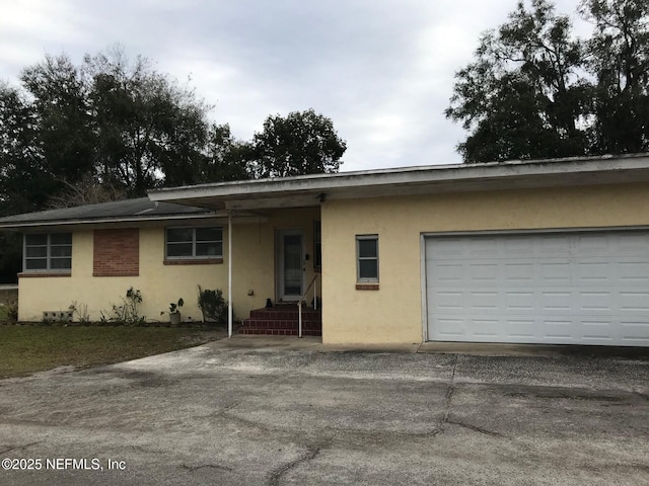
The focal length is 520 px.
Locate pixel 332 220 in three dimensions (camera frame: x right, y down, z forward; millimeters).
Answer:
(150, -451, 10359)

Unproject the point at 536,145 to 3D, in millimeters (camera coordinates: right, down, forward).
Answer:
(9921, -4570, 24500)

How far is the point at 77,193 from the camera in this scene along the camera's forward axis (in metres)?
33.9

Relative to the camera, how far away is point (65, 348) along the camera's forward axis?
35.7 ft

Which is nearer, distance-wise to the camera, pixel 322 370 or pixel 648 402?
pixel 648 402

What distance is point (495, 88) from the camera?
89.3 feet

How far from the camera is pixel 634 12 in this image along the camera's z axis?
24.2 meters

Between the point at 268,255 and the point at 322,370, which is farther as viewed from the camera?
the point at 268,255

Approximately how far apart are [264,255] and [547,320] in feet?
23.6

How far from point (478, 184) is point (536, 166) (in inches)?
44.7

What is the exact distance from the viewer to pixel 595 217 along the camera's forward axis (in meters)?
9.01

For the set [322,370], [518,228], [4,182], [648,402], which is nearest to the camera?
[648,402]

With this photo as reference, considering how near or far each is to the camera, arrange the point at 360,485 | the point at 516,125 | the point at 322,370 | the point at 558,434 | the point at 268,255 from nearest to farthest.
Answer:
the point at 360,485, the point at 558,434, the point at 322,370, the point at 268,255, the point at 516,125

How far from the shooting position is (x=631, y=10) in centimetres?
2420

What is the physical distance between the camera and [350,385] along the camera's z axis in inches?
272

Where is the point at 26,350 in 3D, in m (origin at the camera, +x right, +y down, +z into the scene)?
(-6.08, 2.21, 10.72)

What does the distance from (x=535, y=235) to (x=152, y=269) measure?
10.2 meters

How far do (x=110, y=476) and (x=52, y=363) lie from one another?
19.8ft

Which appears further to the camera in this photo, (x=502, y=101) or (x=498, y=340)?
(x=502, y=101)

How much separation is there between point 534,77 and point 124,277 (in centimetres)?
2211

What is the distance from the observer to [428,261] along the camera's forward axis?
998cm

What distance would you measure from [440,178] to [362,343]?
11.5 feet

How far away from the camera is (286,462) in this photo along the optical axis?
4.27 meters
